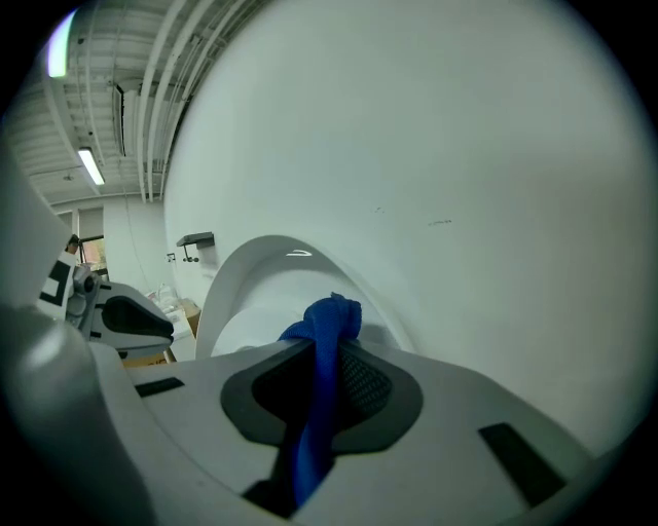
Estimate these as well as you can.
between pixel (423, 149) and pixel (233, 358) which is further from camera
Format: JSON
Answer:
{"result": "pixel (423, 149)"}
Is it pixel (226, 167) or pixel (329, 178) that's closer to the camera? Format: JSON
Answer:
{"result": "pixel (329, 178)"}
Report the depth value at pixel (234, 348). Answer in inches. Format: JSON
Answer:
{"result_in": 7.1}
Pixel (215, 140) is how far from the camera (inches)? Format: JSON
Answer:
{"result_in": 17.3}
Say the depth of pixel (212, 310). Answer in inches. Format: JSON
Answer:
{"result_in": 8.7}
